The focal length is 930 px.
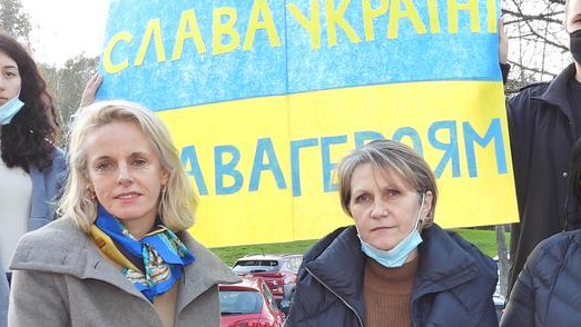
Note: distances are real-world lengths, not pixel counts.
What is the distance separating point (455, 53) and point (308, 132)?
0.73 metres

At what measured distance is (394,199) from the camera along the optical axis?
10.2 feet

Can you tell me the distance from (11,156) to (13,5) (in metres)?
30.2

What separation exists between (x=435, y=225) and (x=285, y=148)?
109 centimetres

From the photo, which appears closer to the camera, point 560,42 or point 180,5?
point 180,5

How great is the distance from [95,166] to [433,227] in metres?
1.15

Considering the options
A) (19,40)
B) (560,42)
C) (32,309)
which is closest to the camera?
(32,309)

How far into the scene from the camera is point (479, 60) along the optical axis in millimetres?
3983

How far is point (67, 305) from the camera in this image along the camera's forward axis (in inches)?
115

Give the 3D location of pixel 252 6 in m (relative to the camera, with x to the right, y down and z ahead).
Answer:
(-0.17, -0.71, 4.32)

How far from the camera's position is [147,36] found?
174 inches

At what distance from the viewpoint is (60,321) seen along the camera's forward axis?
115 inches

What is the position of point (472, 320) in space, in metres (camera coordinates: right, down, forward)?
(0.60, 0.52, 2.99)

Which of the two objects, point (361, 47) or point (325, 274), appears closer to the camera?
point (325, 274)

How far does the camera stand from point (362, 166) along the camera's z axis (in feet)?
10.4

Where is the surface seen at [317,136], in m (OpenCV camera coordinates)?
(0.12, -0.12, 4.14)

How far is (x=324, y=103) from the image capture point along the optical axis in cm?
416

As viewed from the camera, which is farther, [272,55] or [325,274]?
[272,55]

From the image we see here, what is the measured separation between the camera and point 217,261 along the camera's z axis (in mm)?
3137

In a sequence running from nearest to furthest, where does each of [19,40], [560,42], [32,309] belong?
1. [32,309]
2. [19,40]
3. [560,42]

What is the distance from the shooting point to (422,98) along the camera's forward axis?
400 centimetres

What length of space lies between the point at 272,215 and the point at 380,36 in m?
0.92

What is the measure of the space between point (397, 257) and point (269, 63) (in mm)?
1465
